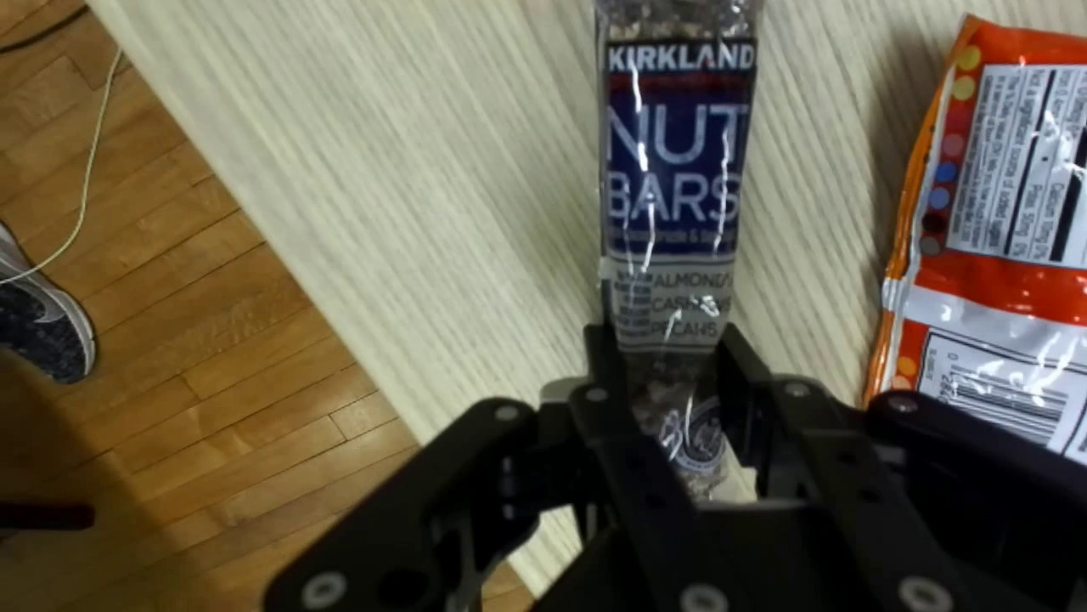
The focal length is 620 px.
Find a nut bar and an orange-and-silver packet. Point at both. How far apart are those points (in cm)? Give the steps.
Nut bar: pixel (674, 186), depth ≈ 14.0 cm
Orange-and-silver packet: pixel (1003, 239), depth ≈ 15.1 cm
Difference in the image plane ≈ 8.3 cm
Depth difference = 15.1 - 14.0 = 1.1 cm
Total distance = sqrt(difference in the image plane^2 + depth difference^2) = sqrt(8.3^2 + 1.1^2) = 8.4 cm
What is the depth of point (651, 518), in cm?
8.6
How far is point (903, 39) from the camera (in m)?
0.159
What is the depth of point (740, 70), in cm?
12.9
